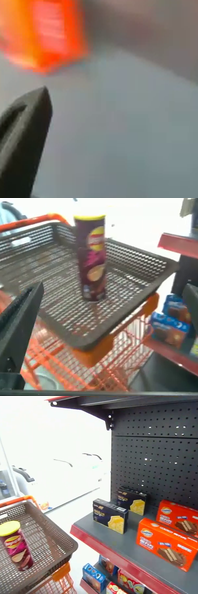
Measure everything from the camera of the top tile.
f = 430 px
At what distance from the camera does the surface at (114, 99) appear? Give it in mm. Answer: Roughly 284 mm from the viewpoint.
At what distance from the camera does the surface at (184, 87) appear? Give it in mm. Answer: Roughly 284 mm from the viewpoint.
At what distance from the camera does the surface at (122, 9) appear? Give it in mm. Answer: Roughly 387 mm from the viewpoint.
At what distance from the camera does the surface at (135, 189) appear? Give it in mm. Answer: Roughly 227 mm from the viewpoint.
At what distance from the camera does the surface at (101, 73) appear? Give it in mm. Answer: Roughly 310 mm from the viewpoint.
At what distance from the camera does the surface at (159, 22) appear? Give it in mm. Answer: Roughly 362 mm from the viewpoint.
